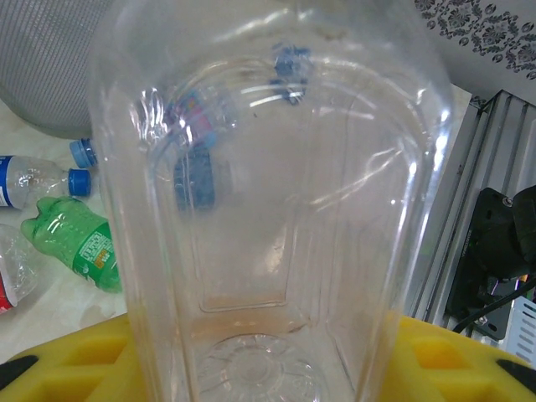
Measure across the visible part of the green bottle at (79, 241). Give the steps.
True size ≈ 5.5 cm
Edges: (66, 264), (96, 214)
Size in pixels = √((96 - 66)² + (264 - 214)²) = 58 px
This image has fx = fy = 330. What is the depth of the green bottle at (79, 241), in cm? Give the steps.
Depth = focal length · true size / size in pixels = 330 · 5.5 / 58 = 31.3 cm
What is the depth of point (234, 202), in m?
0.131
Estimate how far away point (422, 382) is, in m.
0.057
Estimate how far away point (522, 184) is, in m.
0.484
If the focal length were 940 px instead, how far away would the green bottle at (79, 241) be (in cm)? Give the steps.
Depth = focal length · true size / size in pixels = 940 · 5.5 / 58 = 89.1 cm
